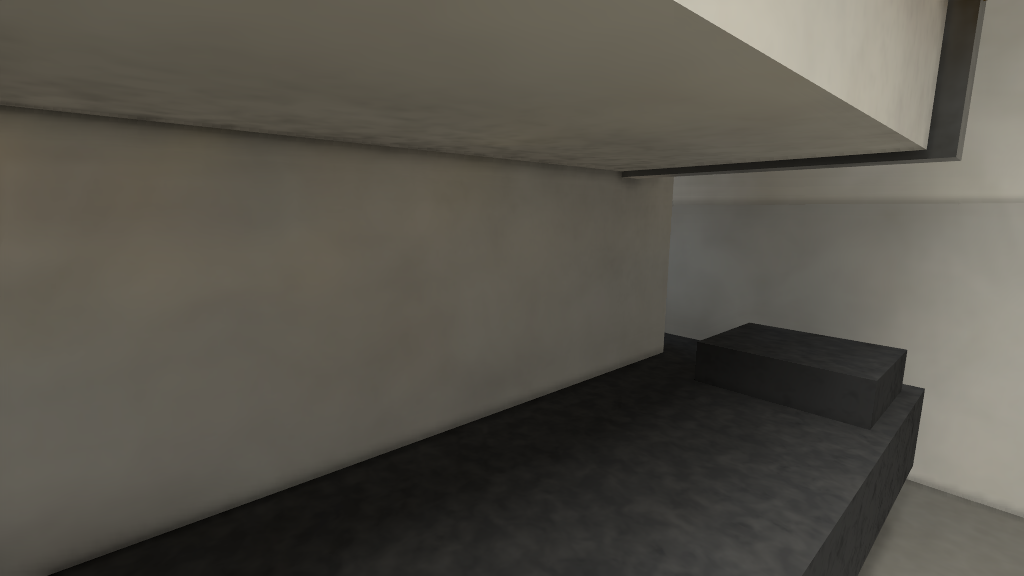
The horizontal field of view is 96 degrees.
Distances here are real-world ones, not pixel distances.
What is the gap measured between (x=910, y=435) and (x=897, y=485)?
0.17 m

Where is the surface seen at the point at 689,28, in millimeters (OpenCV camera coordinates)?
(139, -203, 363)

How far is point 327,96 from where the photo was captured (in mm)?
588

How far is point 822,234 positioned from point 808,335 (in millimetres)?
579

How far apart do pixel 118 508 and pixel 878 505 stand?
5.509ft

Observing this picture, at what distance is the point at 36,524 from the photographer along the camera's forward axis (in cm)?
72.7

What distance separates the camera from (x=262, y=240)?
890 millimetres

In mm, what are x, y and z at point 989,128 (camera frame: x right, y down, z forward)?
(1715, -573, 1672)

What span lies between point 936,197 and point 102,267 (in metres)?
2.54

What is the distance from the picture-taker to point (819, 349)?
5.010 feet

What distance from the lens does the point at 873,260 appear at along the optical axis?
1897 millimetres

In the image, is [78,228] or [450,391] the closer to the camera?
[78,228]

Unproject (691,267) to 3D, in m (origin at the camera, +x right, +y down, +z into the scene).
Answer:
(0.957, -0.109, 2.481)

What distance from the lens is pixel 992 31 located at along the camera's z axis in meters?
1.64

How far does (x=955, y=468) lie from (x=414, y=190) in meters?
2.23

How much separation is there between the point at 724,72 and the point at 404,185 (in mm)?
757

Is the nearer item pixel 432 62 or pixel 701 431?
pixel 432 62

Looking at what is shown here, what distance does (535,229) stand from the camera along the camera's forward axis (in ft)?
4.50

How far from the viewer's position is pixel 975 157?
5.597 ft

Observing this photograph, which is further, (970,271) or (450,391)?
(970,271)

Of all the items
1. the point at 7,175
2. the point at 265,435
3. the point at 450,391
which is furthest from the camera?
the point at 450,391

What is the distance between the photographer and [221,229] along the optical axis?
0.84 m

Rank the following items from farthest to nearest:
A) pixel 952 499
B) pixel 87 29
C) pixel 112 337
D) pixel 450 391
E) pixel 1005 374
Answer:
pixel 952 499, pixel 1005 374, pixel 450 391, pixel 112 337, pixel 87 29
